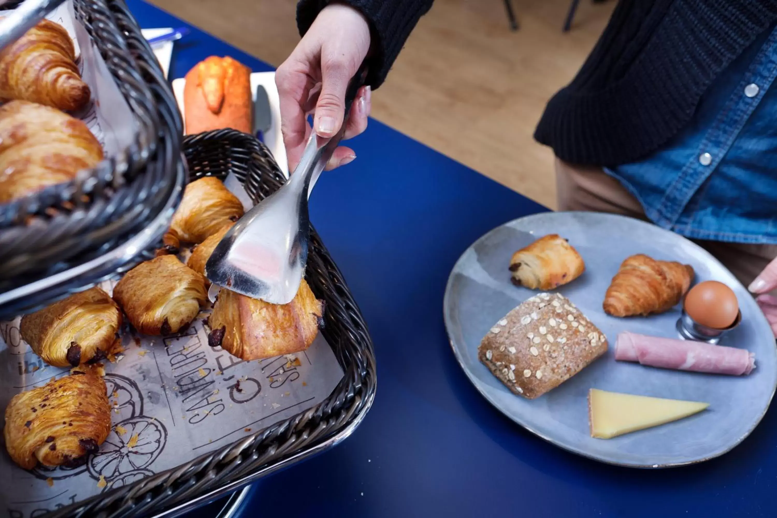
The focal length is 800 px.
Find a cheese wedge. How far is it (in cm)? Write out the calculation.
Position in the image: (633, 411)
Opposite edges: (588, 415), (708, 405)
Size in the image = sqrt((708 - 588)^2 + (415 - 405)^2) = 120 px
Real size ≈ 8.7 cm
Depth = focal length * real size / size in the image = 800 * 8.7 / 120 = 58.0 cm
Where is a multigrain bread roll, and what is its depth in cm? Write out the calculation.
Position in the image: (540, 345)
Opposite edges: (481, 361), (596, 327)
Size in the image = sqrt((596 - 481)^2 + (361 - 327)^2) = 120 px
Real size ≈ 9.0 cm
Depth = focal length * real size / size in the image = 800 * 9.0 / 120 = 60.0 cm
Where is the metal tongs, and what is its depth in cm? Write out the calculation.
Position in the image: (275, 228)
Opposite edges: (212, 300), (366, 69)
Size in the image = sqrt((366 - 212)^2 + (300 - 69)^2) = 278 px
Real size ≈ 17.5 cm
Depth = focal length * real size / size in the image = 800 * 17.5 / 278 = 50.4 cm
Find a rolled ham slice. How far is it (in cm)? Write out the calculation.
Position in the image: (684, 355)
Opposite edges: (615, 345), (754, 364)
Size in the image = sqrt((754 - 615)^2 + (364 - 345)^2) = 140 px
Real size ≈ 10.6 cm
Depth = focal length * real size / size in the image = 800 * 10.6 / 140 = 60.6 cm
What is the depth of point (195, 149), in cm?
64.1
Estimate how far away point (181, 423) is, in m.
0.52
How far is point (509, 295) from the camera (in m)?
0.67
